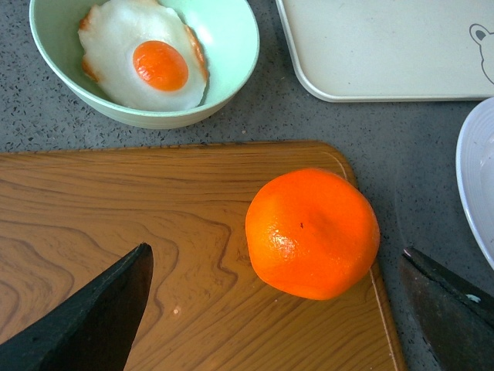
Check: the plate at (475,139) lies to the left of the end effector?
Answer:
no
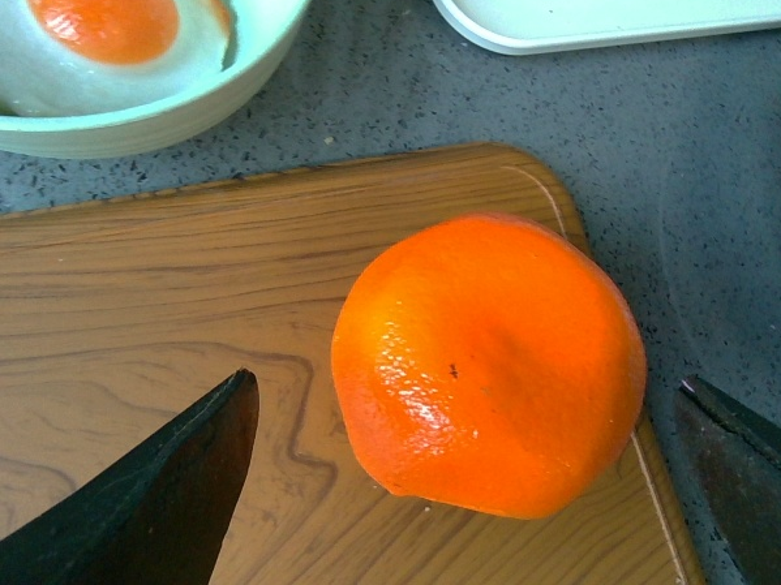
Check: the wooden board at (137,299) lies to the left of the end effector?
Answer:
yes
